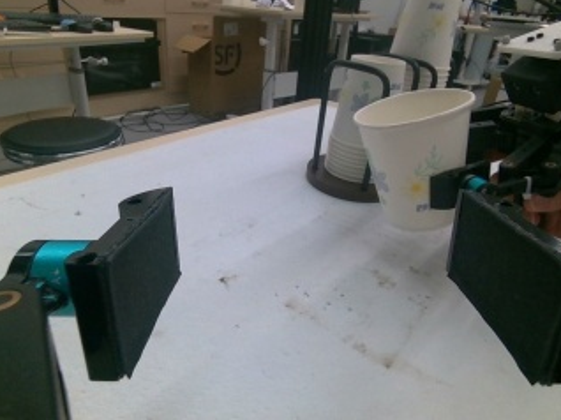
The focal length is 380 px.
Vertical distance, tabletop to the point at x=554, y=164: 4.0in
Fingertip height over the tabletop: 4.6in
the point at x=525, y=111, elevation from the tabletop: 4.7in
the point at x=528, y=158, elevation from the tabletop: 4.0in
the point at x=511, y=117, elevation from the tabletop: 4.5in
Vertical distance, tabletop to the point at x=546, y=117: 4.7in
